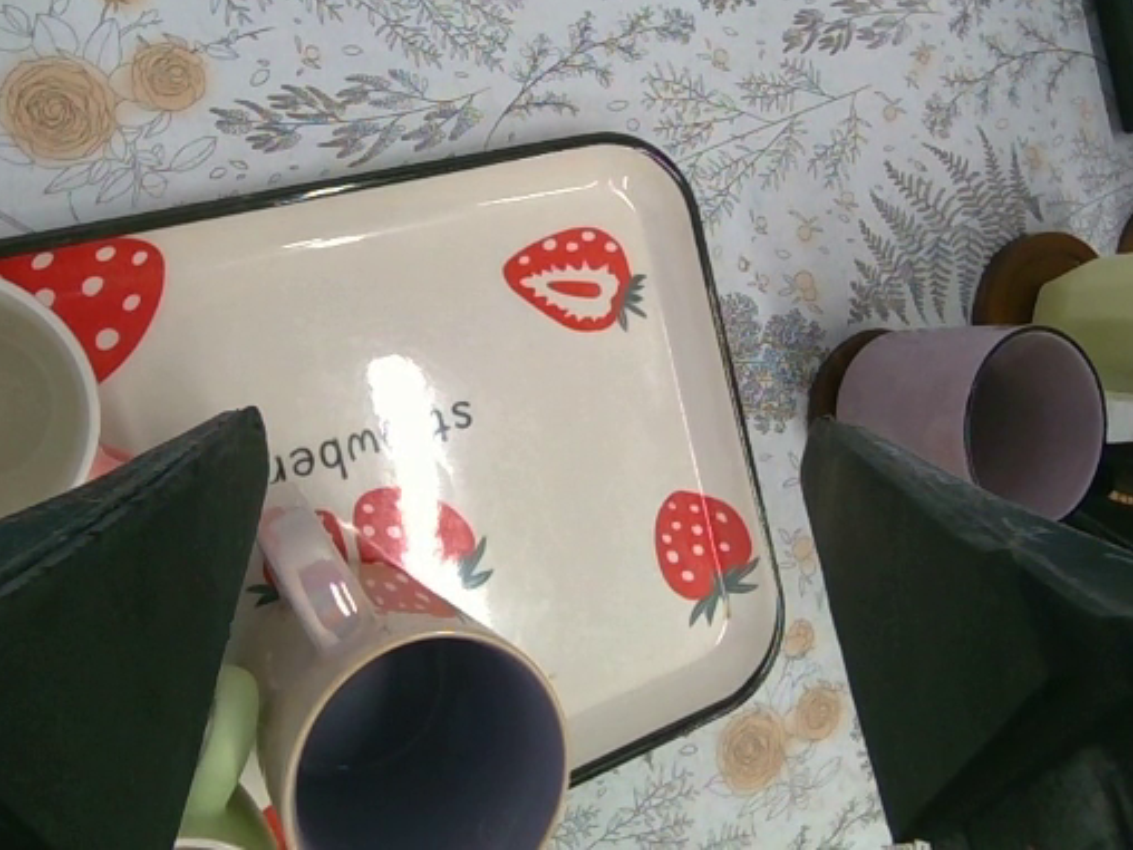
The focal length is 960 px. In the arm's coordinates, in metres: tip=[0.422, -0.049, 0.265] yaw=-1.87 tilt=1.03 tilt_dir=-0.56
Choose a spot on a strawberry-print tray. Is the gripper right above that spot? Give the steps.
Strawberry-print tray: at (449, 313)
Where the gripper would land: (289, 427)
Offset right in the picture ≈ 0.064 m
Offset up in the picture ≈ 0.048 m
Picture right, in the arm's axes = (cos(yaw), sin(yaw)) = (cos(-1.87), sin(-1.87)) = (-0.295, -0.956)
Picture up, in the arm's axes = (-sin(yaw), cos(yaw)) = (0.956, -0.295)
Move = offset right · picture right + offset up · picture up = 0.064 · (-0.295, -0.956) + 0.048 · (0.956, -0.295) = (0.027, -0.075) m
New position = tip + move = (0.422, -0.049) + (0.027, -0.075) = (0.449, -0.124) m
Distance to move = √(0.027² + (-0.075)²) = 0.080 m
Lined up (within 0.02 m)? 0.080 ≥ 0.02, so no
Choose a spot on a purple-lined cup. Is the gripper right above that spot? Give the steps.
Purple-lined cup: at (922, 393)
Where the gripper would land: (289, 427)
Offset right in the picture ≈ 0.257 m
Offset up in the picture ≈ 0.016 m
Picture right, in the arm's axes = (cos(yaw), sin(yaw)) = (cos(-1.87), sin(-1.87)) = (-0.295, -0.956)
Picture up, in the arm's axes = (-sin(yaw), cos(yaw)) = (0.956, -0.295)
Move = offset right · picture right + offset up · picture up = 0.257 · (-0.295, -0.956) + 0.016 · (0.956, -0.295) = (-0.061, -0.250) m
New position = tip + move = (0.422, -0.049) + (-0.061, -0.250) = (0.361, -0.299) m
Distance to move = √((-0.061)² + (-0.250)²) = 0.257 m
Lined up (within 0.02 m)? 0.257 ≥ 0.02, so no
